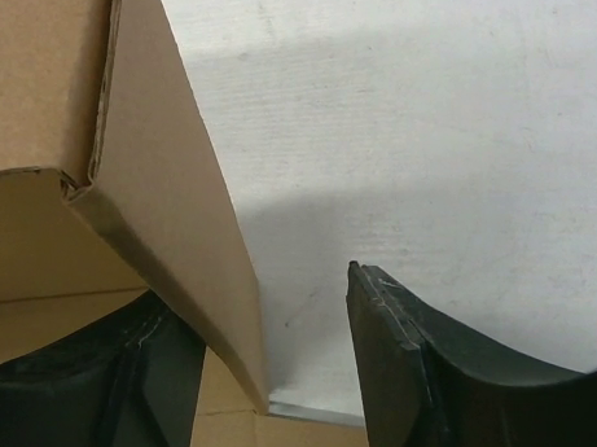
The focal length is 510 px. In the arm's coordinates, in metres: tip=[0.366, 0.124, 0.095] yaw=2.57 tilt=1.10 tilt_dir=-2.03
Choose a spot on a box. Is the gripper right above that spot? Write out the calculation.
Box: at (87, 131)
Where the gripper would land: (318, 274)
Offset right in the picture ≈ -0.015 m
Offset up in the picture ≈ 0.014 m
Picture right, in the arm's axes = (cos(yaw), sin(yaw)) = (cos(2.57), sin(2.57)) = (-0.841, 0.541)
Picture up, in the arm's axes = (-sin(yaw), cos(yaw)) = (-0.541, -0.841)
Move = offset right × picture right + offset up × picture up = -0.015 × (-0.841, 0.541) + 0.014 × (-0.541, -0.841) = (0.005, -0.020) m
New position = tip + move = (0.366, 0.124) + (0.005, -0.020) = (0.371, 0.104) m
Length of the move = √(0.005² + (-0.020)²) = 0.021 m
Lined up (within 0.02 m)? 0.021 ≥ 0.02, so no
